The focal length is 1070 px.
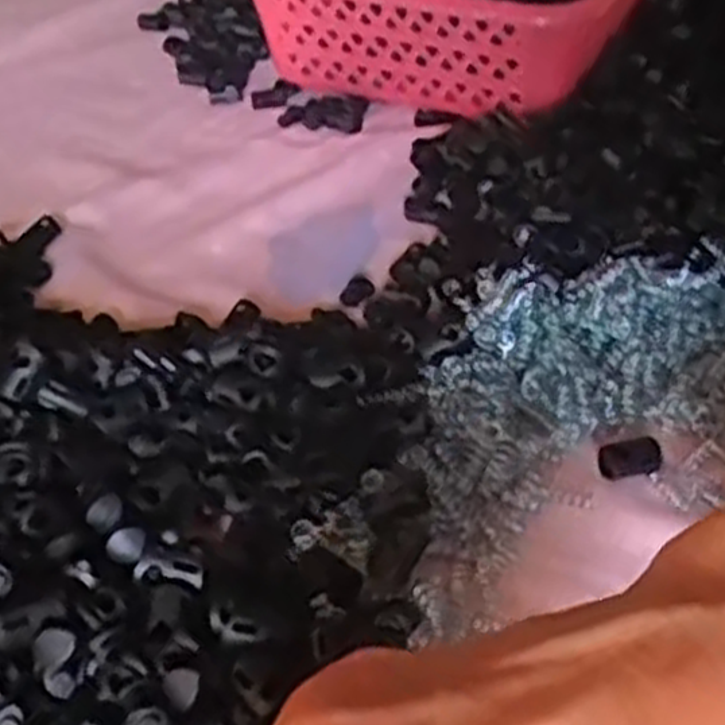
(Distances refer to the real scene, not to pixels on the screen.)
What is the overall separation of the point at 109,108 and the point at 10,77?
78 millimetres

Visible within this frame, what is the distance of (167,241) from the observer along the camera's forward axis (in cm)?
49.6

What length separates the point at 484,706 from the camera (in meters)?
0.169

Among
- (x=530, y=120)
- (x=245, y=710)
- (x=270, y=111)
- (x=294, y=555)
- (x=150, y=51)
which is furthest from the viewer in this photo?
(x=150, y=51)

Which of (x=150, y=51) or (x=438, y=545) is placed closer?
(x=438, y=545)

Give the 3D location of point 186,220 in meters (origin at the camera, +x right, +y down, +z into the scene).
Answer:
(-0.083, -0.067, 0.509)

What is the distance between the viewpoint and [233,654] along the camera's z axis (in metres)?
0.294

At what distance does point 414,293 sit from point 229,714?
8.16 inches

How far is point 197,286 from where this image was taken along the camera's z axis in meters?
0.469

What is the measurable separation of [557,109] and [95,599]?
1.146 ft

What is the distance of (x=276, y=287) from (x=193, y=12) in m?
0.311

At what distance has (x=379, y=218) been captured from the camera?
19.86 inches

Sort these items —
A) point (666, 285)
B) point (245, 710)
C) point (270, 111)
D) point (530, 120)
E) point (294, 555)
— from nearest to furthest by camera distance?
point (245, 710), point (294, 555), point (666, 285), point (530, 120), point (270, 111)

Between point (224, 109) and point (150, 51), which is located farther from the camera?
point (150, 51)

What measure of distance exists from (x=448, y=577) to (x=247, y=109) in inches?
13.91

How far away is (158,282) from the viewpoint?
472 mm

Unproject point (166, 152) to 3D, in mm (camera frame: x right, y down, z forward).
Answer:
(-102, -109, 562)

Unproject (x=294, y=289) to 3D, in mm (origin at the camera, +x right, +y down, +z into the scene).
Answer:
(-29, -31, 461)

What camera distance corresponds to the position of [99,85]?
63.8 cm

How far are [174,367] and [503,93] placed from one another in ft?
0.833

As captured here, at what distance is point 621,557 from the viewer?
0.337 meters

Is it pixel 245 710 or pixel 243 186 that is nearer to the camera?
pixel 245 710

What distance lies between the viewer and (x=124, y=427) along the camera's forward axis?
359 mm
